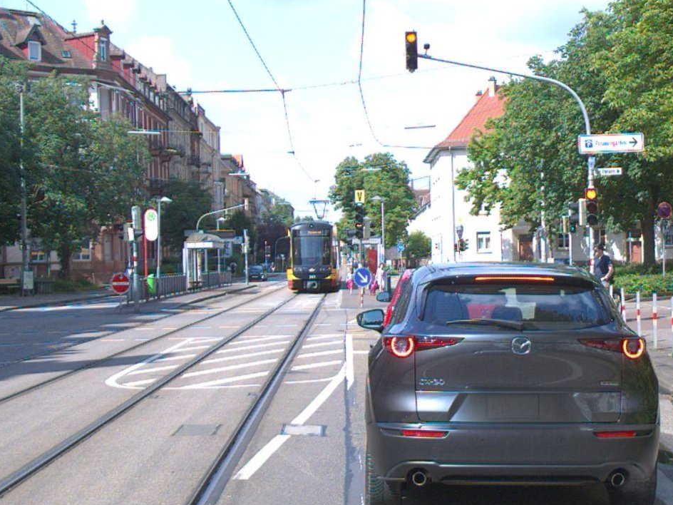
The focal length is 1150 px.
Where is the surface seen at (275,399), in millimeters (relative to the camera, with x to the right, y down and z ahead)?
(-680, 1580, 13166)

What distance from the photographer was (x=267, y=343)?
22.3 m

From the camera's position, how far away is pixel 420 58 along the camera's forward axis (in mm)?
26194

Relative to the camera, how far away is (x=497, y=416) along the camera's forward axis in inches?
259

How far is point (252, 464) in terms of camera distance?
8.88m

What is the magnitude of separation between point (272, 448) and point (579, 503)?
3807 millimetres

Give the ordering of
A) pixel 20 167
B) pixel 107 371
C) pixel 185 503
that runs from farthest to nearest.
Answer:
pixel 20 167
pixel 107 371
pixel 185 503

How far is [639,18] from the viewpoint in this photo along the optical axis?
122 ft

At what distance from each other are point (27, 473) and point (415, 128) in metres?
52.9

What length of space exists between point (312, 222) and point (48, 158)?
53.1 feet

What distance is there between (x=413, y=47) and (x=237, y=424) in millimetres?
16191

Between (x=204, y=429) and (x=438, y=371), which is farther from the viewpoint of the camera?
(x=204, y=429)

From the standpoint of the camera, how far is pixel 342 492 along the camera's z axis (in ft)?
25.6

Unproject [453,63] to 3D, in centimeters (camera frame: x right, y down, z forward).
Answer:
(268, -415, 2631)

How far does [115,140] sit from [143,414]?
60.2 meters

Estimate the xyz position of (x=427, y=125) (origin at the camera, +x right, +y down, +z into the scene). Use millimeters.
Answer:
(4822, -6406, 60958)

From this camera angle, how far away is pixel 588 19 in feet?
175

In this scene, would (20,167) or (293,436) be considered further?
(20,167)

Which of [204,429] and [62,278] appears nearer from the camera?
[204,429]

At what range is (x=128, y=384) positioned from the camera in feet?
50.5

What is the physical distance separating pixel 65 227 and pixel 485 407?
7101 centimetres

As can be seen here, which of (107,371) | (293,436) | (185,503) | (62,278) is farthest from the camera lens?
(62,278)

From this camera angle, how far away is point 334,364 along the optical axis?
58.0ft
